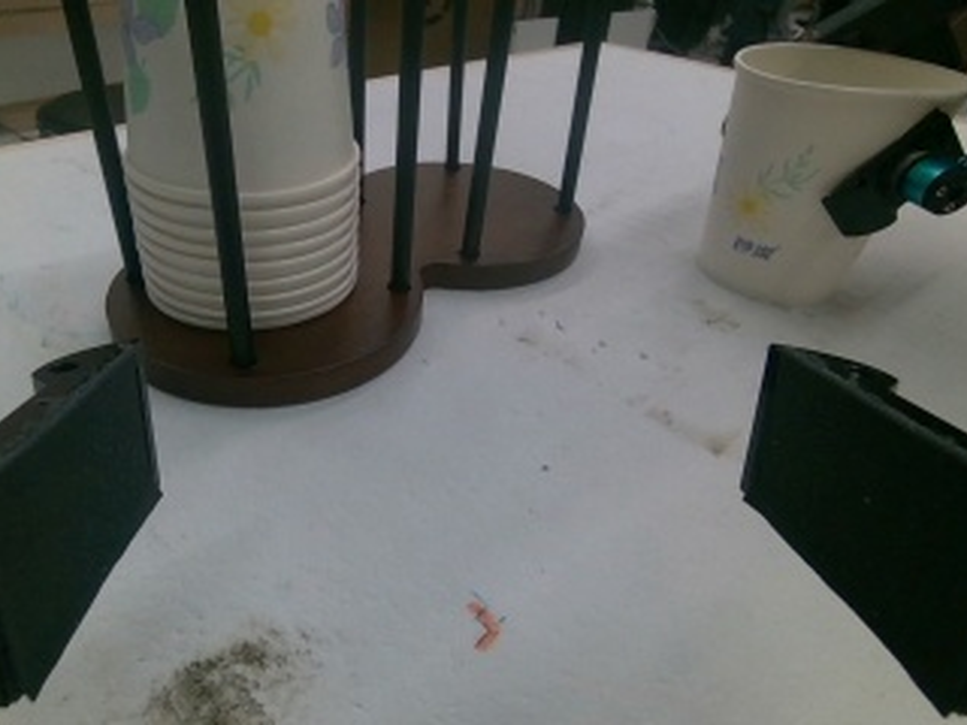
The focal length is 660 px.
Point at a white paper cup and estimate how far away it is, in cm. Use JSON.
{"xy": [829, 101], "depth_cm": 20.8}
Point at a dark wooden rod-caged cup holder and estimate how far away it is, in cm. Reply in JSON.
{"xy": [466, 228], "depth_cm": 24.4}
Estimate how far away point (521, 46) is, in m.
2.033
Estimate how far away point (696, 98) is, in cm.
50.2
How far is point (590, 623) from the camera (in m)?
0.140
